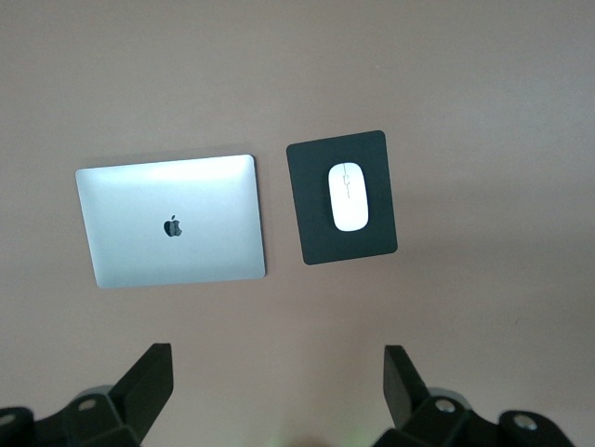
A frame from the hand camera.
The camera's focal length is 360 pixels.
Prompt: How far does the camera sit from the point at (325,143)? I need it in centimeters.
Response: 60 cm.

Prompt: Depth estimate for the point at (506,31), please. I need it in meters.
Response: 0.56 m.

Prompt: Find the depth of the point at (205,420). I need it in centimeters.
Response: 70 cm.

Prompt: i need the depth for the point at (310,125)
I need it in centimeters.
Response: 59 cm.

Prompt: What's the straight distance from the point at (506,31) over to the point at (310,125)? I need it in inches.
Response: 13 in.

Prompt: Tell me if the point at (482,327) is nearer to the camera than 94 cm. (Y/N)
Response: Y.

